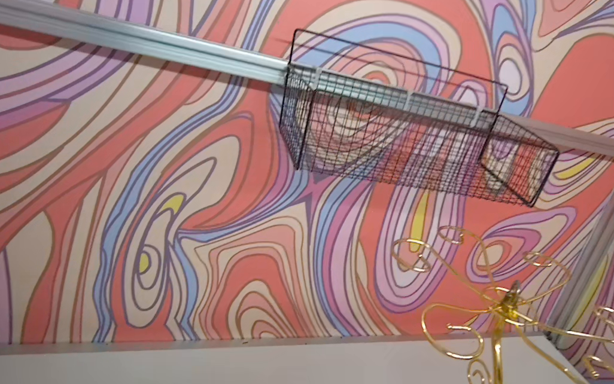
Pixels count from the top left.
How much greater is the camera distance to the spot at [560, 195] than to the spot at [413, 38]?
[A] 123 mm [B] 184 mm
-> B
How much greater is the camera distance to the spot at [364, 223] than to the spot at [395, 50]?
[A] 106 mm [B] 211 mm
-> A
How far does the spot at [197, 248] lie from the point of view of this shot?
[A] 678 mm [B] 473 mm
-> A
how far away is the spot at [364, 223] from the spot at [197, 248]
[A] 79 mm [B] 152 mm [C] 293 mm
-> C
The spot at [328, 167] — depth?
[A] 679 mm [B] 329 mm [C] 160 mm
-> A
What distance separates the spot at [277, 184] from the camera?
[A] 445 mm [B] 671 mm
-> B
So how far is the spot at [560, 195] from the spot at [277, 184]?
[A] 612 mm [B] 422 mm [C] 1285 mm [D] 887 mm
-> A
